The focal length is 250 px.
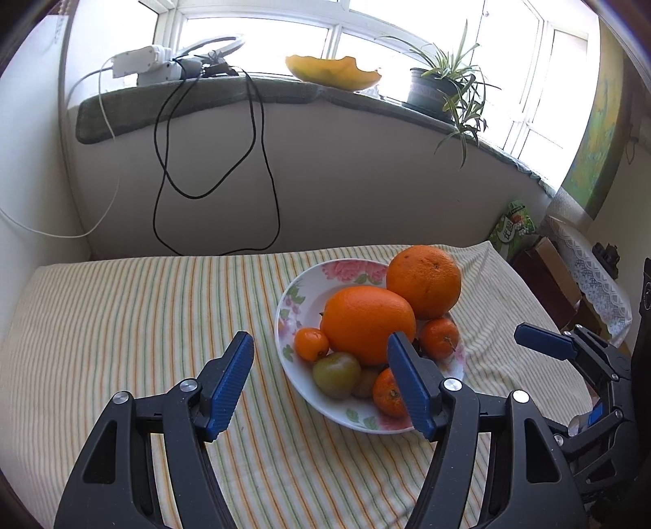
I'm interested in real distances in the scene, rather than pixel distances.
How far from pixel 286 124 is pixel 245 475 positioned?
43.5 cm

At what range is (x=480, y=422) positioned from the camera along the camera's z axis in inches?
2.22

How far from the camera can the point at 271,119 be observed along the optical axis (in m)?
0.334

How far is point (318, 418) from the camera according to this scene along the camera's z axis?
165 mm

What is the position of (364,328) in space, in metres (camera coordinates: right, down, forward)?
(0.030, 0.040, 0.166)

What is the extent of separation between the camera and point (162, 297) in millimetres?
210

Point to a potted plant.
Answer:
(443, 89)

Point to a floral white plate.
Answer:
[293, 301]

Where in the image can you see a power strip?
(142,67)

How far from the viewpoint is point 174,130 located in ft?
0.940

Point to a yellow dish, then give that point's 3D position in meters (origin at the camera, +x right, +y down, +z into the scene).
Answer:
[333, 73], at (0.022, -0.316, 0.309)

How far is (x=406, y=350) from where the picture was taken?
0.320 ft

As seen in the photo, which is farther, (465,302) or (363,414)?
(465,302)

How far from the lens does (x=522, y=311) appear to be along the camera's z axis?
0.301 metres

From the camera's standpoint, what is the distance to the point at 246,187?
15.88 inches

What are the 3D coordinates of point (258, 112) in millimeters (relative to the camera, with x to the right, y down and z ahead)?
(-94, -237, 315)

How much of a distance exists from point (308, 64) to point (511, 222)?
759 mm

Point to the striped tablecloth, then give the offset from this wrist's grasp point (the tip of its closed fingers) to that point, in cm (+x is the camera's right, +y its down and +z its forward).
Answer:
(122,325), offset (-18.5, 1.7, 4.5)

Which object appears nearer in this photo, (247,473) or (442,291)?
(247,473)

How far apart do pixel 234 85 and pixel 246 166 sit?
0.461ft

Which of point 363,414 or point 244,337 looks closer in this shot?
point 244,337

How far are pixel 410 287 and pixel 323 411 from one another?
0.119 m
